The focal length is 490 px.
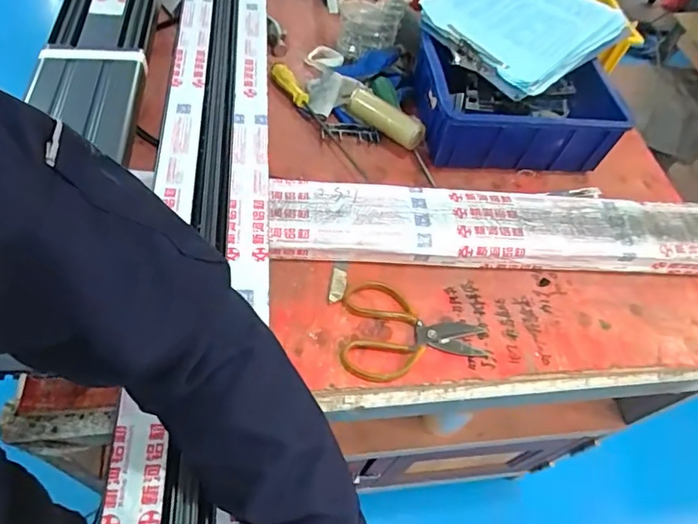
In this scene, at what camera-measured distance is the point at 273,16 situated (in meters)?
0.902

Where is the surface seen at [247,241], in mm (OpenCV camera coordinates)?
(-116, -23, 559)

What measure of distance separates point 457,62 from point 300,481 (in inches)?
24.45

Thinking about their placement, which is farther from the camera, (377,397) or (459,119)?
(459,119)

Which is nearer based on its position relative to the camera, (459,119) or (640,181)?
(459,119)

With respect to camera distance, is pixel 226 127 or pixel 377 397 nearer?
pixel 377 397

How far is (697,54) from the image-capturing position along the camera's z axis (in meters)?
2.134

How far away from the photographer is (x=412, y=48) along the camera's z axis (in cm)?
86.7

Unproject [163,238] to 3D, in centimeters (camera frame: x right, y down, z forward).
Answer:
(-10.8, -1.4, 28.6)

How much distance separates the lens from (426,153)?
770 mm

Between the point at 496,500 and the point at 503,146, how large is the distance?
901 millimetres

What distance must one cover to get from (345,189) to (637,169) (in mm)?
491

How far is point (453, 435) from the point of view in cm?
80.1

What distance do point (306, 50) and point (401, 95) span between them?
189 mm

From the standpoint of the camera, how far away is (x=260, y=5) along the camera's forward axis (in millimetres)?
816

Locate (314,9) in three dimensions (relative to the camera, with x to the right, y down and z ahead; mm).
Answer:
(-64, -470, 904)

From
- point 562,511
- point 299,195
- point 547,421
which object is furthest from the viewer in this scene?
point 562,511

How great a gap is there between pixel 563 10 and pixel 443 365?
0.612 metres

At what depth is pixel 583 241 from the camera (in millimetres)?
646

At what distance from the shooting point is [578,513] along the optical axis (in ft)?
3.938

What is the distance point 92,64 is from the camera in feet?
2.238

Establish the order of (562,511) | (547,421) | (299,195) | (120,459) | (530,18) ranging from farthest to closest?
(562,511) > (547,421) > (530,18) > (299,195) > (120,459)

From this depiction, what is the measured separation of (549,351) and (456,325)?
4.55 inches
